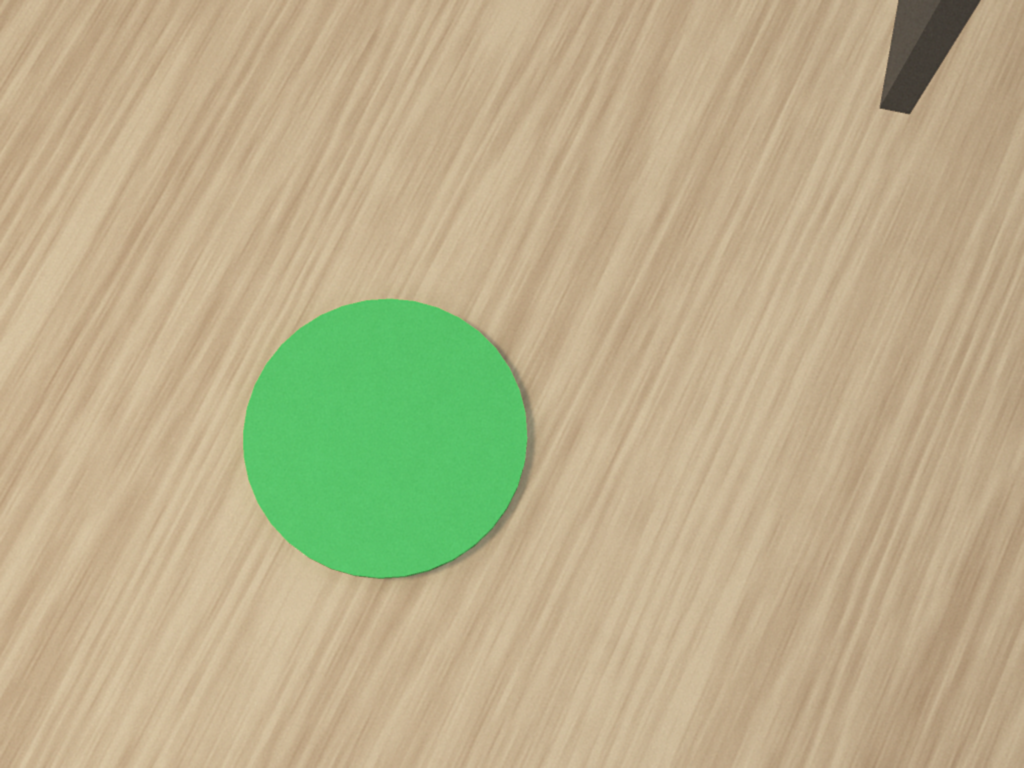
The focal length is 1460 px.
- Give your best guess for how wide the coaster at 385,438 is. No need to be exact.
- 9 cm
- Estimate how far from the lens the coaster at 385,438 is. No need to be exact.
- 45 cm
